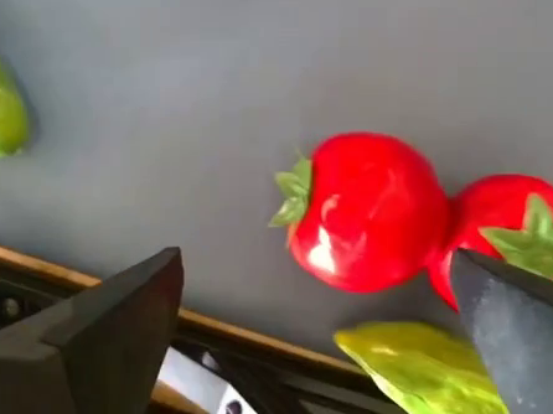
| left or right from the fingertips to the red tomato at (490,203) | right |
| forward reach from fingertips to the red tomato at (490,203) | 5.4 cm |
